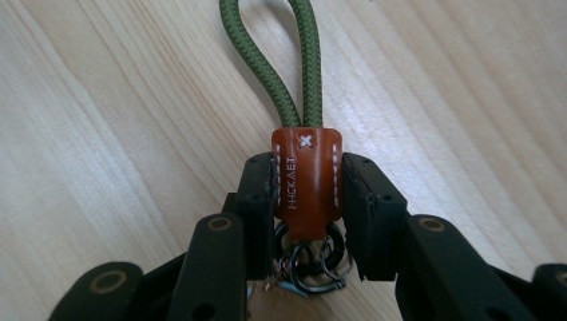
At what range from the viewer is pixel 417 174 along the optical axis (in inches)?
4.63

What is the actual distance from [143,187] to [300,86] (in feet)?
0.254

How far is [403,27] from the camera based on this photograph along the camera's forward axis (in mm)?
118

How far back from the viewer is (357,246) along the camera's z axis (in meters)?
0.082

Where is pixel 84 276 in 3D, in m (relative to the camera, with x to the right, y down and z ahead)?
(-0.039, 0.023, 0.056)

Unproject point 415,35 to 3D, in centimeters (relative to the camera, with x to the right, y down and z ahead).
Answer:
(5.4, -5.1, 11.8)

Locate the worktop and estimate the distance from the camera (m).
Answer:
(100,134), 0.121 m

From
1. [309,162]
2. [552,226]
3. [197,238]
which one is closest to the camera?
[197,238]

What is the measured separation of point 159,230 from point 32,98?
78 millimetres

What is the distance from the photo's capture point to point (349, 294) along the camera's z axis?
11.8 centimetres

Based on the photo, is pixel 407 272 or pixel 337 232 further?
pixel 337 232

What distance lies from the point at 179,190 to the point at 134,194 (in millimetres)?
19

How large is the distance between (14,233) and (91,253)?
3.4 cm

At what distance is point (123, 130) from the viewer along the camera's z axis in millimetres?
121

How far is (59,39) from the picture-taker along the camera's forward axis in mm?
122

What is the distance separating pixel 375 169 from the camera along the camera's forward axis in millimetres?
87

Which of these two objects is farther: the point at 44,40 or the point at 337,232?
the point at 44,40

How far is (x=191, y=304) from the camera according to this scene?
48 mm
